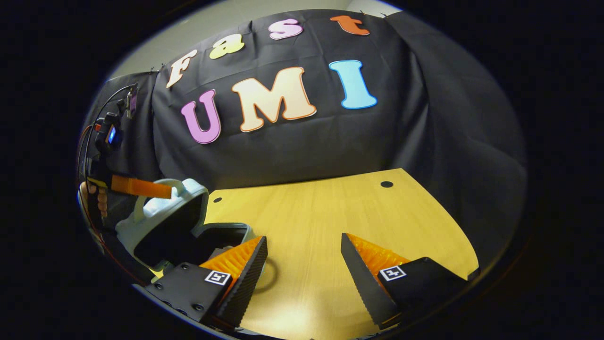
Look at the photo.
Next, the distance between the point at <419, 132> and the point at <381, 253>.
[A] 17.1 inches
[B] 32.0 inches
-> B
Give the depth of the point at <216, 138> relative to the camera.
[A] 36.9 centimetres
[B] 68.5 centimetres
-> B
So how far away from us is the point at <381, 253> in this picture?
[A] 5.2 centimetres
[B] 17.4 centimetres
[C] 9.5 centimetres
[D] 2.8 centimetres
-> C
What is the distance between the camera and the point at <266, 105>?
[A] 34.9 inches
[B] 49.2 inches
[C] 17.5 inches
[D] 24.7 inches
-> D
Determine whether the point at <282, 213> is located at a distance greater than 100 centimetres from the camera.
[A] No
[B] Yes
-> A
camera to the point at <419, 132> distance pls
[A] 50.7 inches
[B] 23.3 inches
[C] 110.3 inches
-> B
